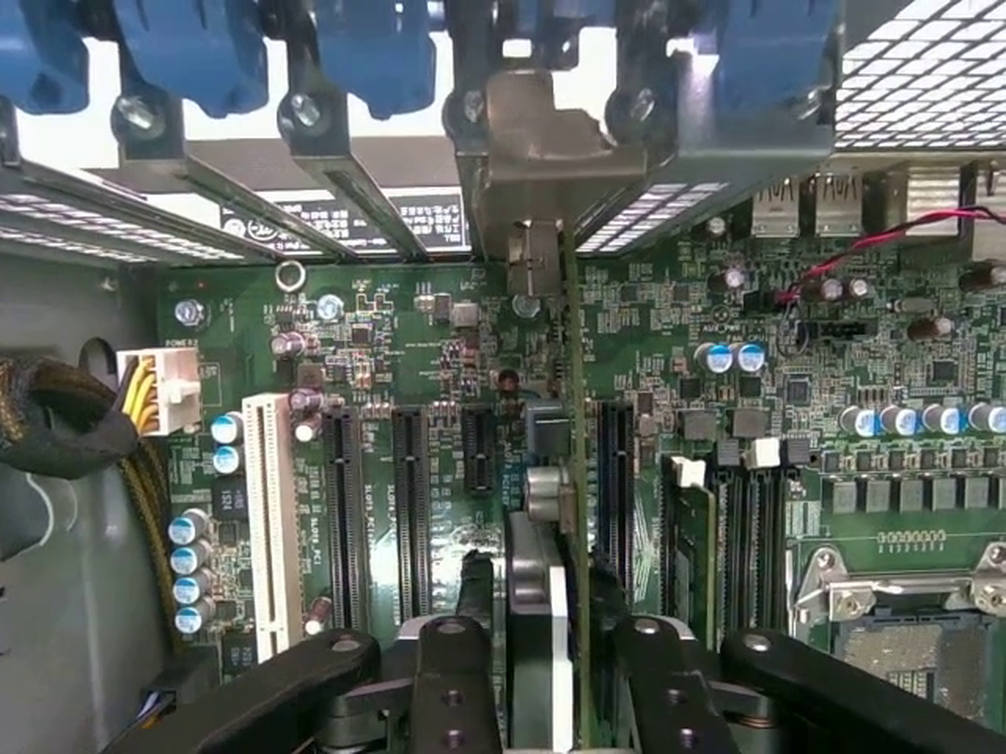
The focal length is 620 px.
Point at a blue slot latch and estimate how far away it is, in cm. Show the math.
Pixel: (370, 47)
Edge pixels: (321, 59), (434, 59)
Span in the image = 434 − 321 = 113 px
True span ≈ 1.2 cm
Distance = focal length × true span / span in the image = 620 × 1.2 / 113 = 6.6 cm
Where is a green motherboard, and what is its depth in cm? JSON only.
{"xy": [393, 338], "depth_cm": 18.5}
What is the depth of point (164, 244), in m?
0.140
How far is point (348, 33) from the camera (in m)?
0.063
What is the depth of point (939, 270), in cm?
18.6
